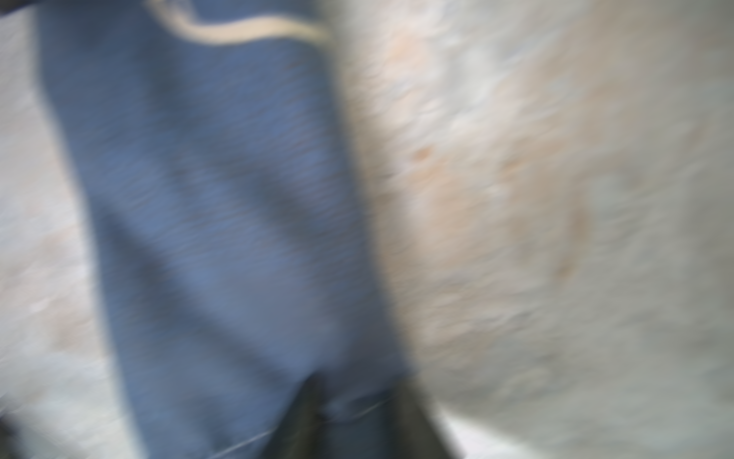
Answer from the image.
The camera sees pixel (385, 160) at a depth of 3.6 in.
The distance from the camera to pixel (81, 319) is 7.0 in.
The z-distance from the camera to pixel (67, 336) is 7.4 in.
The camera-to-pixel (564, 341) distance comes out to 3.3 in.
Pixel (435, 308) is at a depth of 3.7 in.
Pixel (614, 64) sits 2.6 in from the camera.
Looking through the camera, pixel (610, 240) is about 2.9 in away.
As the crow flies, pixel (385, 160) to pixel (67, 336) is 10.2 in.
